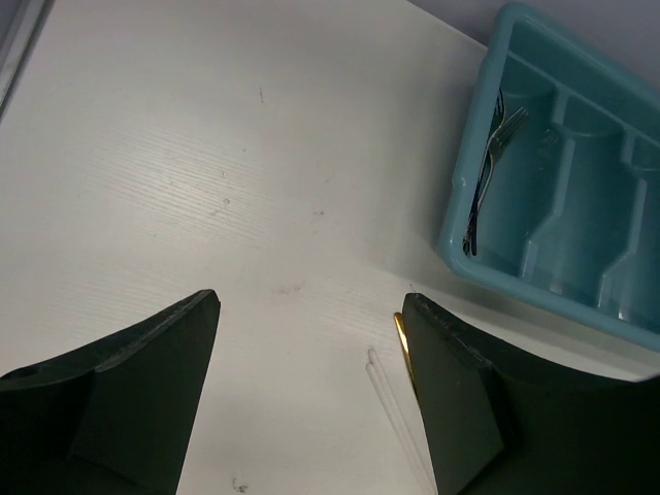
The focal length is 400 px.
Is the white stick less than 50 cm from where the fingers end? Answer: Yes
